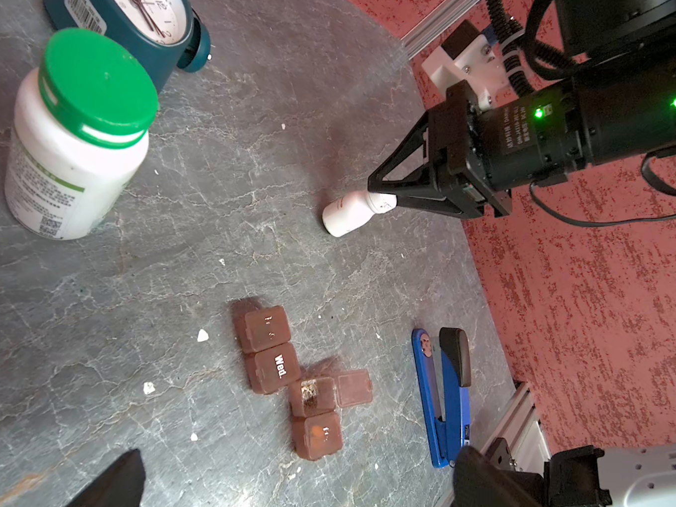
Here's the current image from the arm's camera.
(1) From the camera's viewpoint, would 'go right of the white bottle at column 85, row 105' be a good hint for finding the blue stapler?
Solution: Yes
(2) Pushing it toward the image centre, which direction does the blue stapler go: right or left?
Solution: Left
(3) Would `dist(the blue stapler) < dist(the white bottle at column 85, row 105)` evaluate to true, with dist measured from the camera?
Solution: No
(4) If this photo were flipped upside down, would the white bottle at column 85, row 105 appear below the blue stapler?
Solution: Yes
